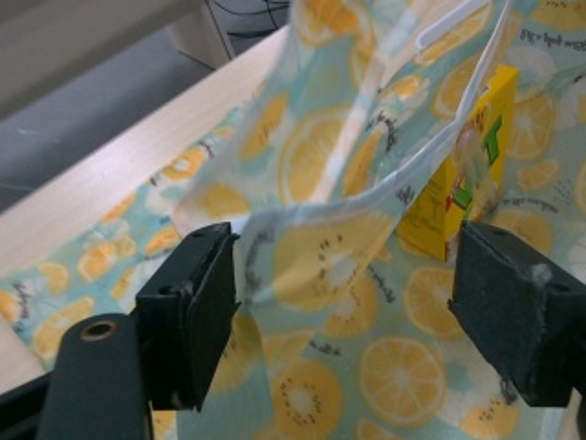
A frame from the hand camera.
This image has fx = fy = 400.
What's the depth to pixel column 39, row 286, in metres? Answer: Around 0.331 metres.
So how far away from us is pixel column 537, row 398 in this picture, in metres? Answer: Around 0.072 metres.
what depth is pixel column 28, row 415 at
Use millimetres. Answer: Around 65 millimetres.
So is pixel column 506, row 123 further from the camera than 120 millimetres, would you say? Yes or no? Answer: Yes.
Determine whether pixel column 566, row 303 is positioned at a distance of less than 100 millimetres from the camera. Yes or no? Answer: Yes.
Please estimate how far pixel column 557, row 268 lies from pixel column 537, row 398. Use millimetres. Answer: Around 25 millimetres.
